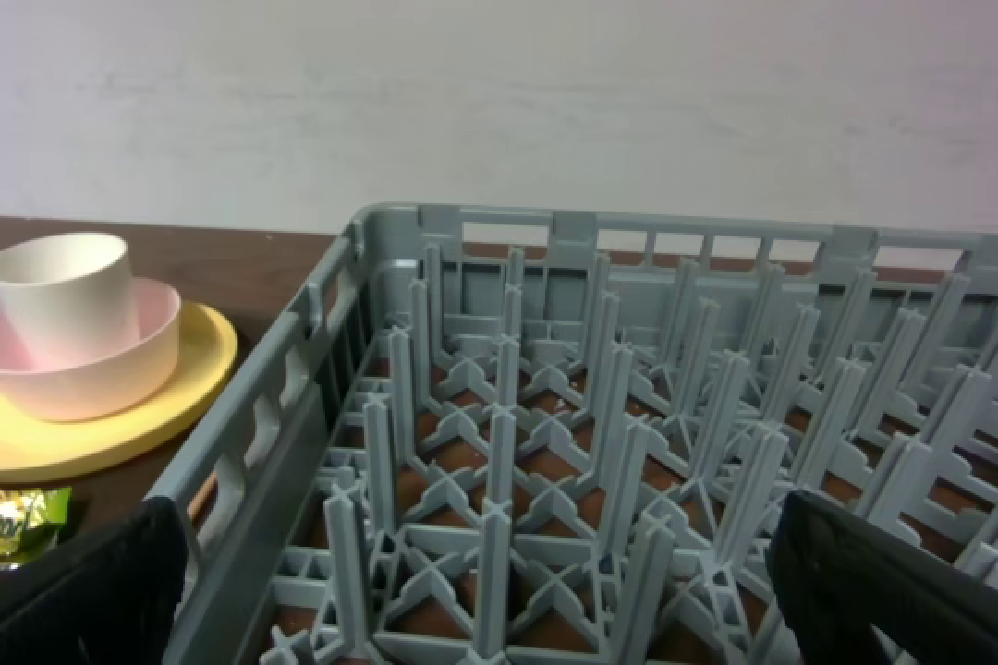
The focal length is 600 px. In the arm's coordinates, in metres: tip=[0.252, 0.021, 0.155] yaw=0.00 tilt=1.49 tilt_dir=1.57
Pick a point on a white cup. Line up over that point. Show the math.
White cup: pixel (48, 313)
Spot straight below the gripper: below the image
Gap right in the image ≈ -0.235 m
Gap up in the image ≈ 0.224 m
Image right, in the arm's axes = (cos(yaw), sin(yaw)) = (cos(0.00), sin(0.00)) = (1.000, 0.000)
Image up, in the arm's axes = (-sin(yaw), cos(yaw)) = (0.000, 1.000)
Move = gap right · image right + gap up · image up = -0.235 · (1.000, 0.000) + 0.224 · (0.000, 1.000) = (-0.235, 0.224) m
Goal = tip + move = (0.252, 0.021) + (-0.235, 0.224) = (0.017, 0.245) m
Length of the move = √((-0.235)² + 0.224²) = 0.325 m
Lined up already (within 0.02 m)? 0.325 ≥ 0.02, so no
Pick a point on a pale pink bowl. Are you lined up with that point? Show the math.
Pale pink bowl: pixel (85, 390)
Spot straight below the gripper: below the image
Gap right in the image ≈ -0.221 m
Gap up in the image ≈ 0.213 m
Image right, in the arm's axes = (cos(yaw), sin(yaw)) = (cos(0.00), sin(0.00)) = (1.000, 0.000)
Image up, in the arm's axes = (-sin(yaw), cos(yaw)) = (0.000, 1.000)
Move = gap right · image right + gap up · image up = -0.221 · (1.000, 0.000) + 0.213 · (0.000, 1.000) = (-0.221, 0.213) m
Goal = tip + move = (0.252, 0.021) + (-0.221, 0.213) = (0.031, 0.234) m
Length of the move = √((-0.221)² + 0.213²) = 0.307 m
Lined up (within 0.02 m)? 0.307 ≥ 0.02, so no
